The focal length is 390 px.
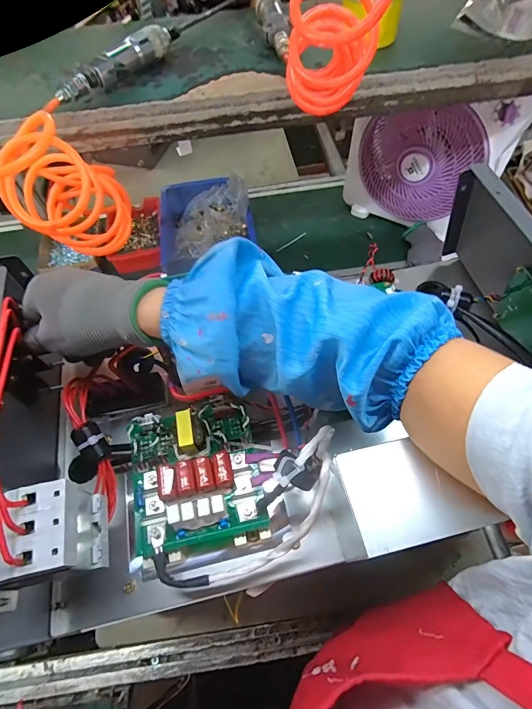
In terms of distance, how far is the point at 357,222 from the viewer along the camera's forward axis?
98.7cm

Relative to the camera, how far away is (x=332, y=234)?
95.6 cm

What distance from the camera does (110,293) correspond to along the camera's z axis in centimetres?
28.8

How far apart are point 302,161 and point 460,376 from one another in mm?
1748

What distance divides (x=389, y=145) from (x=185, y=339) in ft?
2.657

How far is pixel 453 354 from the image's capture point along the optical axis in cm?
25.7

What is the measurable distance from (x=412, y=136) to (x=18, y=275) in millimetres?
792

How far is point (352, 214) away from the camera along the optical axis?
1.005 m

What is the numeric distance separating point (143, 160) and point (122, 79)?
61.8 cm

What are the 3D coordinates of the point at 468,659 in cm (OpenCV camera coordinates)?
(10.5, 15.7, 19.9)

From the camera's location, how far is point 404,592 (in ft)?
1.803

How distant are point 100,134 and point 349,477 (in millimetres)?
598

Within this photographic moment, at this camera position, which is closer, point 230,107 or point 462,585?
point 462,585

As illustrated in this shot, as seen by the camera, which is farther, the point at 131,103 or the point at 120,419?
the point at 131,103

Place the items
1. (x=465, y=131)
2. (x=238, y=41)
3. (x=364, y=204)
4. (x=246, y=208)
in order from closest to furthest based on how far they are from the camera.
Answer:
(x=238, y=41), (x=465, y=131), (x=246, y=208), (x=364, y=204)

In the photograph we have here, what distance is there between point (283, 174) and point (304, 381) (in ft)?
3.311

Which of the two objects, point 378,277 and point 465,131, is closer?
point 378,277

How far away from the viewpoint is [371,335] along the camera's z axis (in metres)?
0.270

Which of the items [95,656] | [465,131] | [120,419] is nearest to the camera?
[120,419]

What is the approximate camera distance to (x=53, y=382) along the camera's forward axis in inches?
16.74

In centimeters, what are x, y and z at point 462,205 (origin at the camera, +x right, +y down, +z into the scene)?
(21.7, -16.4, 42.8)

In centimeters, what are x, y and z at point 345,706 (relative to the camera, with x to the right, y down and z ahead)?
(5.1, 22.4, 24.5)

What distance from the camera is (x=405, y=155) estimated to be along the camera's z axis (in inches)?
32.11
